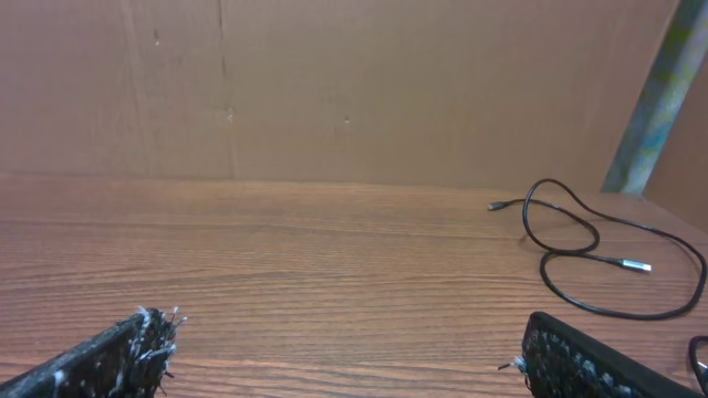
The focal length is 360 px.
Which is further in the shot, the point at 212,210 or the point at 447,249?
the point at 212,210

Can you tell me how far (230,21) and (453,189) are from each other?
0.45 meters

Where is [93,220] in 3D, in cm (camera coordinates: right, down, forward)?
(-35.3, 3.2, 48.8)

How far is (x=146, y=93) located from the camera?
0.57 metres

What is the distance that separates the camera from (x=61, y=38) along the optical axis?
53.8cm

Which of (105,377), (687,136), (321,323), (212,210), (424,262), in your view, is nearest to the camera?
(105,377)

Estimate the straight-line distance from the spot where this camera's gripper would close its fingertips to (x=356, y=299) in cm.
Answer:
28.6

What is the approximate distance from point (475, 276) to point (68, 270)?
1.498 feet

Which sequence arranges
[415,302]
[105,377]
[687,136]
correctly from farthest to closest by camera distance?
[687,136], [415,302], [105,377]

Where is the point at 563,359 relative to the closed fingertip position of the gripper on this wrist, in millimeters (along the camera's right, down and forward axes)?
(47, 1, -17)

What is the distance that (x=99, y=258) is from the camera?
415mm

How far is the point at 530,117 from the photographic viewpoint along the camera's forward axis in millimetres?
599

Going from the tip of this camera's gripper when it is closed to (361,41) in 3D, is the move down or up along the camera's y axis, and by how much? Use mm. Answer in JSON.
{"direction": "up", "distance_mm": 274}

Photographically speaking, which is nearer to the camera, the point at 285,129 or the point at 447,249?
the point at 447,249

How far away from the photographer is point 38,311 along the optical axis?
337 mm

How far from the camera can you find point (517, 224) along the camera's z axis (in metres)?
0.53

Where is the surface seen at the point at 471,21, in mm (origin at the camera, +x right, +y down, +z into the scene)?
(182, -264, 535)

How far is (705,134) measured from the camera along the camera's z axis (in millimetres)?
545

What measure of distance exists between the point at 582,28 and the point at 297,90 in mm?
448

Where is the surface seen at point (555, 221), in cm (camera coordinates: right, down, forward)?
(31.4, 3.7, 54.6)

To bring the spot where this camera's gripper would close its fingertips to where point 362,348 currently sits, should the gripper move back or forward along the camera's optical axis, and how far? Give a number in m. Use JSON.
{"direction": "forward", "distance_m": 0.220}

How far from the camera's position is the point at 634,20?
0.54m

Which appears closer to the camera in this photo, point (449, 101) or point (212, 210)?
point (212, 210)

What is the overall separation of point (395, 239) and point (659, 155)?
515mm

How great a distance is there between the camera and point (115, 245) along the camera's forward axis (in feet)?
1.44

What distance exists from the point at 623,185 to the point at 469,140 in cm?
31.6

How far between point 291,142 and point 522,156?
0.40 metres
